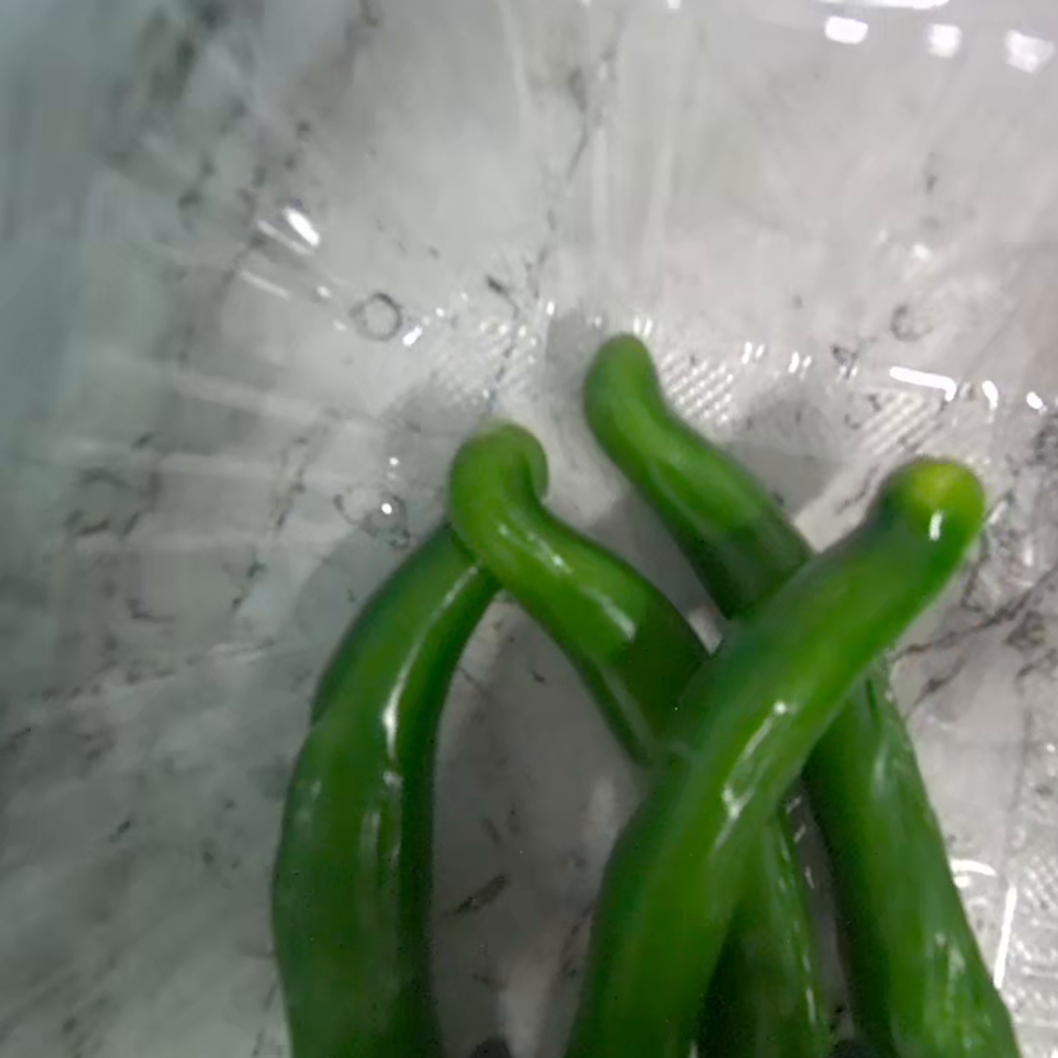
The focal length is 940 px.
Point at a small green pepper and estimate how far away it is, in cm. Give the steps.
Position in the image: (357, 841)
Edges: (272, 900), (427, 915)
Size in the image = √((427 - 272)² + (915 - 900)²) = 156 px
Physical size ≈ 1.7 cm
Distance = focal length · physical size / size in the image = 940 · 1.7 / 156 = 10.2 cm
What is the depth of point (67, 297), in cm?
10.4
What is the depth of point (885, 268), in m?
0.109
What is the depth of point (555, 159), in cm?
10.6
